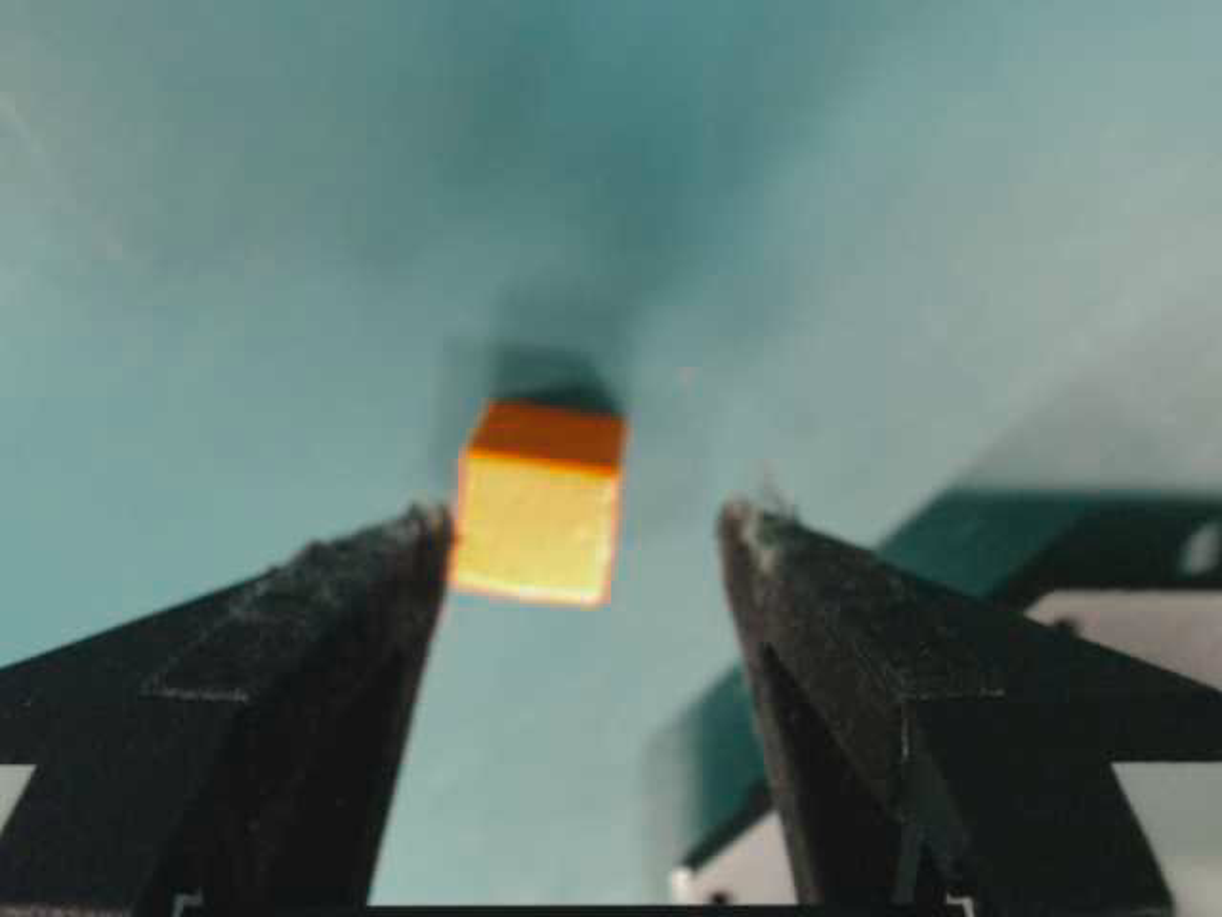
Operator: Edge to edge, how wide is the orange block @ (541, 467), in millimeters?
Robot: about 26 millimeters
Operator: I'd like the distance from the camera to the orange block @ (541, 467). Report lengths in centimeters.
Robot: about 19.7 centimeters
